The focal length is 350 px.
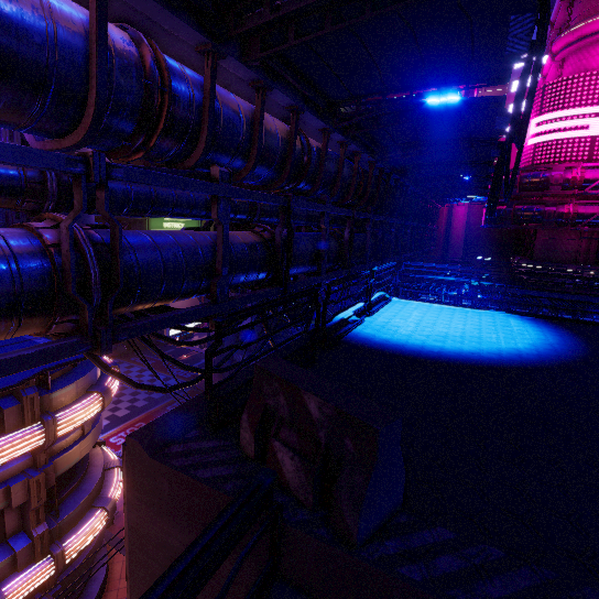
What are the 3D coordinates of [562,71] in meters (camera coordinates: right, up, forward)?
(22.32, 19.51, 29.71)

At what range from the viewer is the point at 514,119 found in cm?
654

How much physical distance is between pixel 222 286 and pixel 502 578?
550cm

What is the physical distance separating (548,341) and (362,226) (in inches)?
434

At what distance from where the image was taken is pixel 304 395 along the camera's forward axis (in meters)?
3.04

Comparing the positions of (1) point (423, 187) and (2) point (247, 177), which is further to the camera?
(1) point (423, 187)

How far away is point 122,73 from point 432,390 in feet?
19.9

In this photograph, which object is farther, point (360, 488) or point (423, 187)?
point (423, 187)

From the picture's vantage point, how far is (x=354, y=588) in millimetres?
2575

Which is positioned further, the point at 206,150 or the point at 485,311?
the point at 485,311

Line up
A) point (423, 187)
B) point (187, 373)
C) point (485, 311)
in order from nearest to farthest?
point (485, 311), point (423, 187), point (187, 373)

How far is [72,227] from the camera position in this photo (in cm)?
400

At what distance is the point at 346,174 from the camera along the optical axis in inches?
482

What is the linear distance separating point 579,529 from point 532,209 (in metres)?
30.9

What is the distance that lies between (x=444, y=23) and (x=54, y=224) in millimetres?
6628

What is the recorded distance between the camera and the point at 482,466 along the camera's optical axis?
142 inches

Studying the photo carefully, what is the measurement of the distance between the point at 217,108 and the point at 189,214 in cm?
209

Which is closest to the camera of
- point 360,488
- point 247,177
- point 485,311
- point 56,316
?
point 360,488

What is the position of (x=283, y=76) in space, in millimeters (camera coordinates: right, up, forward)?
(-336, 4647, 7112)

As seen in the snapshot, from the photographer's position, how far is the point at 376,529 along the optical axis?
2734 mm

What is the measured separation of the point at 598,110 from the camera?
84.8 ft

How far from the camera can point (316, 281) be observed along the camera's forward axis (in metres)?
10.7

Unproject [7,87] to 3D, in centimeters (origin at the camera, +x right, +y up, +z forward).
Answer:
(-310, 225, 355)
